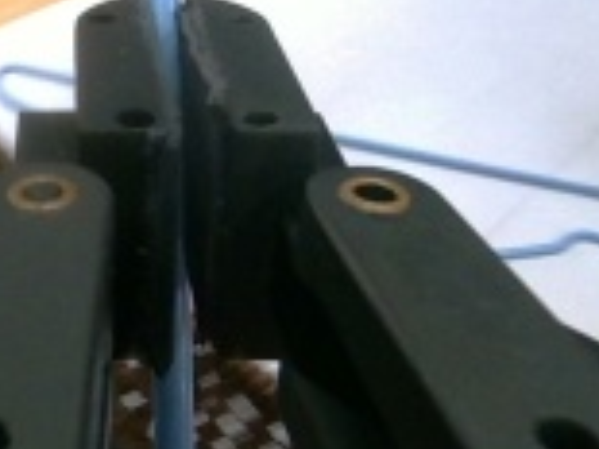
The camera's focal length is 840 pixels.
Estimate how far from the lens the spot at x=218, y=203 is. 9 centimetres
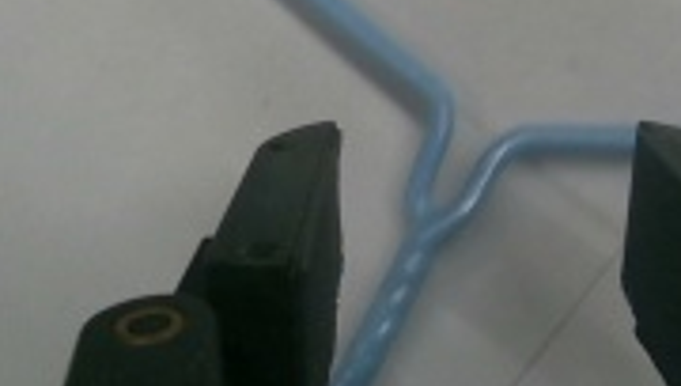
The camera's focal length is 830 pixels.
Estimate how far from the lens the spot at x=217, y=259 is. 7 centimetres
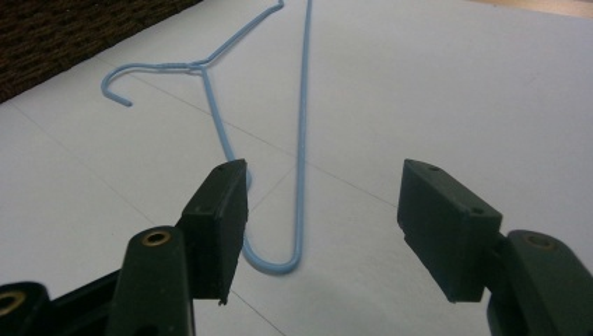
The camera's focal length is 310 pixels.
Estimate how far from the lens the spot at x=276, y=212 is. 19 centimetres
